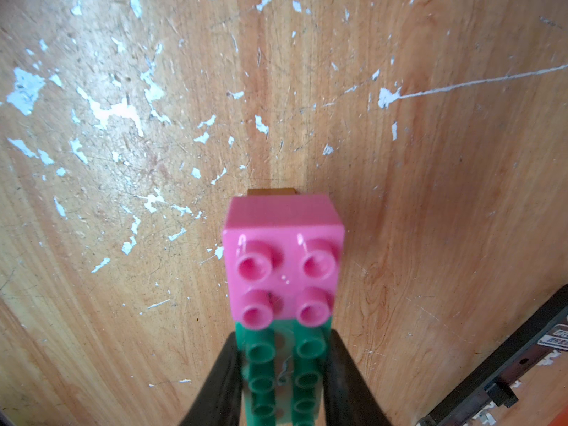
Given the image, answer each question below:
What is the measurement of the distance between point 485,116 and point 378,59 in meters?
0.082

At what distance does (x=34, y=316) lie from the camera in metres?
0.191

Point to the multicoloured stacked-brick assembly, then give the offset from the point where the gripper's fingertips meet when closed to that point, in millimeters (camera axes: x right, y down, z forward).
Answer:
(282, 257), offset (-1, -37, -32)

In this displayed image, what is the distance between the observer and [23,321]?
0.193 metres

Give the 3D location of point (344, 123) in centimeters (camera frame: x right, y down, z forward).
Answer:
(3.7, -5.1, 14.4)

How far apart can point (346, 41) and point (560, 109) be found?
0.150 m

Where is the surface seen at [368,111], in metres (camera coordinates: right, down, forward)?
(0.051, -0.057, 0.143)

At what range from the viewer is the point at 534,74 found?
0.142 m

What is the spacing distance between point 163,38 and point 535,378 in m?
0.513

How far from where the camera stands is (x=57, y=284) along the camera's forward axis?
0.589 ft

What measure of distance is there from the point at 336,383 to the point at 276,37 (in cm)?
14.3

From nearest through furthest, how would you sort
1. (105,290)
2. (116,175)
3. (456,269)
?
(116,175) < (105,290) < (456,269)

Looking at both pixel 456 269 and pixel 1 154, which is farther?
pixel 456 269

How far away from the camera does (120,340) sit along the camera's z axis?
21.2 centimetres

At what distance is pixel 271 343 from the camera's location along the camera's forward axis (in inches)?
2.87

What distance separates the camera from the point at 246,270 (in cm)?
6.3

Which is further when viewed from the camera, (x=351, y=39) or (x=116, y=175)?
(x=116, y=175)

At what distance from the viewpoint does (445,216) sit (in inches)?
7.21
